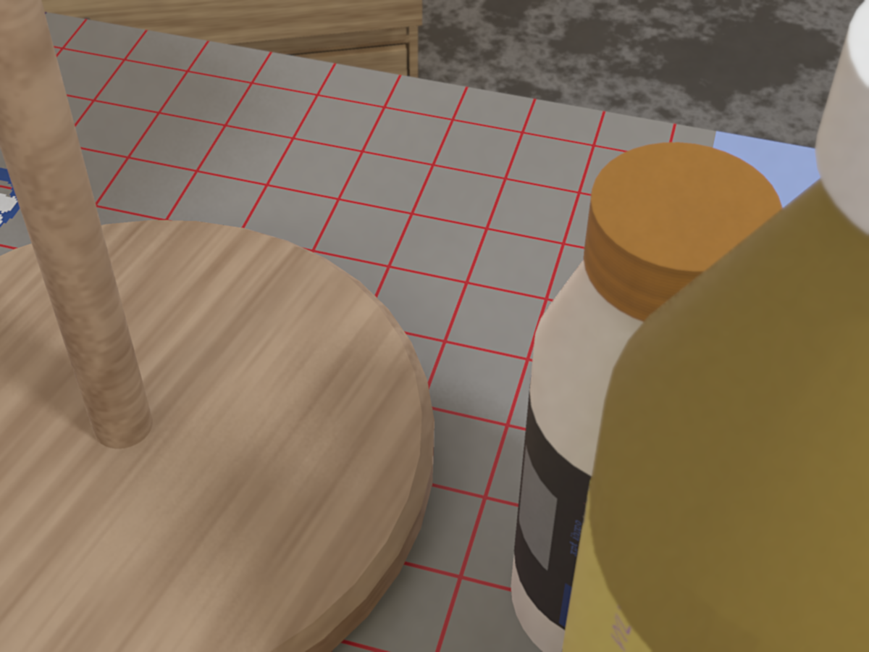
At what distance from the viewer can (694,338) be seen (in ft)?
0.46

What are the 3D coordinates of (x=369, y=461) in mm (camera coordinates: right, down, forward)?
(-15, 32, 292)

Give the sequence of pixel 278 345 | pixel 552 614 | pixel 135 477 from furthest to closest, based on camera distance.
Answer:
pixel 278 345 > pixel 135 477 > pixel 552 614

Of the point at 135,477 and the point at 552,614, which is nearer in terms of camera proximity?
the point at 552,614

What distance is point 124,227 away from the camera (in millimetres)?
344

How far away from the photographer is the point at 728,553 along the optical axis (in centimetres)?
13.5

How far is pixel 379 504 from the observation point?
28.4cm

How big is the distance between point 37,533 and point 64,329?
0.159 feet

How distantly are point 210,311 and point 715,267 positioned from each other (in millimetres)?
198

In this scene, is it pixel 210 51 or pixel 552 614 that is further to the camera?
pixel 210 51

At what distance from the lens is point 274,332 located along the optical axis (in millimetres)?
319

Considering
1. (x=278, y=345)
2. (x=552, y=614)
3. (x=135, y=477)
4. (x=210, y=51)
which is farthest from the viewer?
(x=210, y=51)

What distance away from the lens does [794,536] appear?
0.13m

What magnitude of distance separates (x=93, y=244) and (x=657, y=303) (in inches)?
4.62

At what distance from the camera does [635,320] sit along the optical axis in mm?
200

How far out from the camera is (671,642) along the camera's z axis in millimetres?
149

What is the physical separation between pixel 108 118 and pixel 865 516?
320 millimetres

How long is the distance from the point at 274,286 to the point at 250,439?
0.164 feet

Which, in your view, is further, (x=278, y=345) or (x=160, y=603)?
(x=278, y=345)

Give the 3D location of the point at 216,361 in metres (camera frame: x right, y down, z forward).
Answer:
(-0.054, 0.009, 0.312)

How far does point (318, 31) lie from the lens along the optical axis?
4.787 ft

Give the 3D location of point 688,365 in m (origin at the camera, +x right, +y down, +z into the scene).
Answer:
(0.029, 0.004, 0.141)
